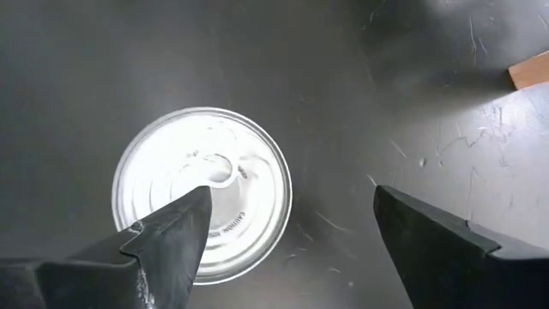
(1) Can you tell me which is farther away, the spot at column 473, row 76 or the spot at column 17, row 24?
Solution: the spot at column 473, row 76
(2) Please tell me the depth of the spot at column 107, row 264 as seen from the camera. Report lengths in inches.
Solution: 2.0 inches
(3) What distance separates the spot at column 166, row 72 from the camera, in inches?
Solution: 6.9 inches
